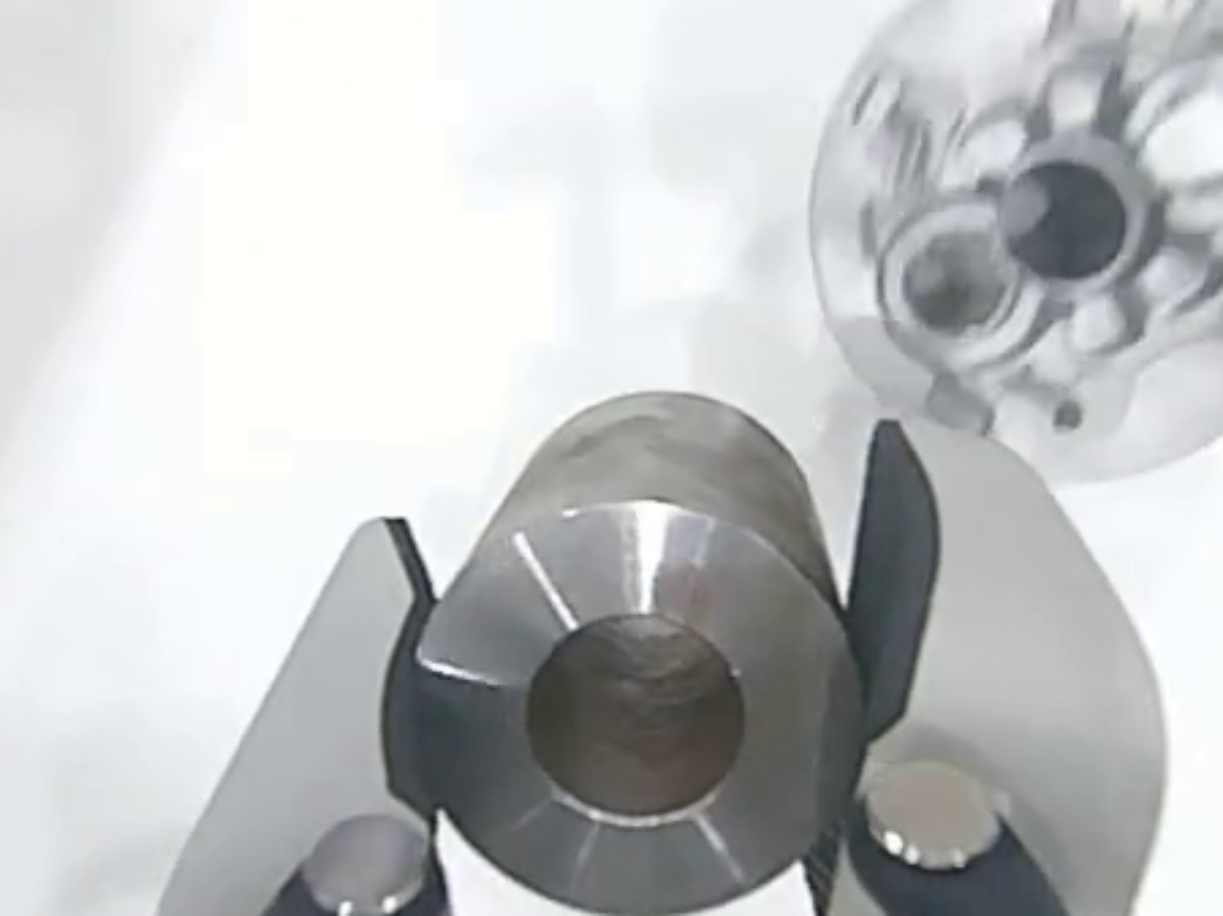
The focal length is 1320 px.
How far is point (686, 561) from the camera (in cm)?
10.7
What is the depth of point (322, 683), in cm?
10.7
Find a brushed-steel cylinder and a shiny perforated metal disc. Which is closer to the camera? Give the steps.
Brushed-steel cylinder: at (645, 694), depth ≈ 11.0 cm
Shiny perforated metal disc: at (1077, 235), depth ≈ 13.6 cm
Depths: 11.0 < 13.6
Closer to the camera: brushed-steel cylinder
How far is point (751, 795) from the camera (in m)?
0.110
